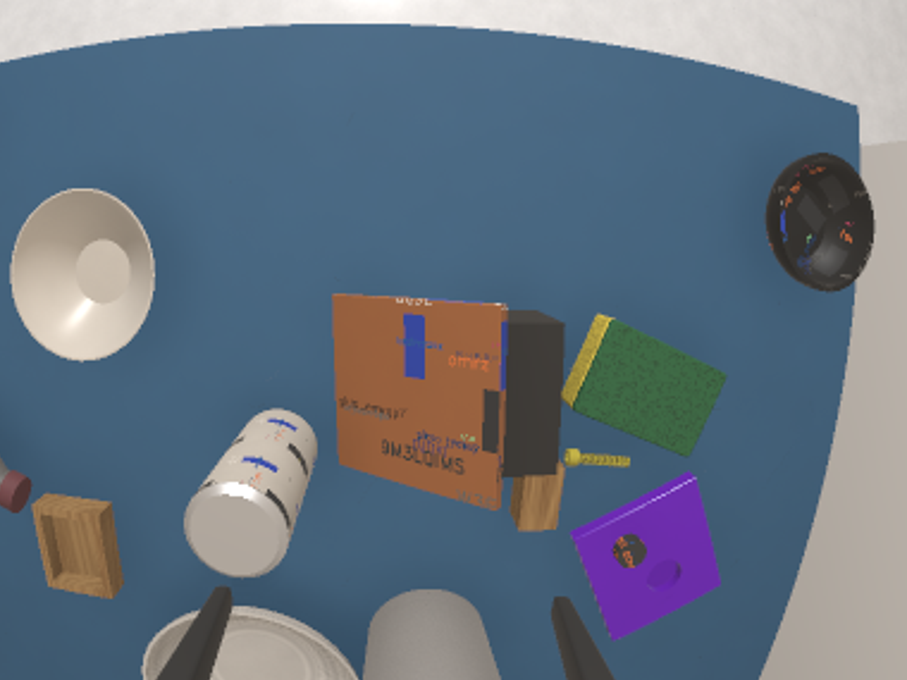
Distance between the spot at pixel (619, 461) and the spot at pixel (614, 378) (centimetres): 7 centimetres
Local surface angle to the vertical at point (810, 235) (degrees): 89°
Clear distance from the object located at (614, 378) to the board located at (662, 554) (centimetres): 3 centimetres
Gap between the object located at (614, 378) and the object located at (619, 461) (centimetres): 2 centimetres
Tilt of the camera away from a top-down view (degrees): 11°
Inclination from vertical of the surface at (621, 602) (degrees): 90°
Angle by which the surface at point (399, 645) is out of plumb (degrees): 3°
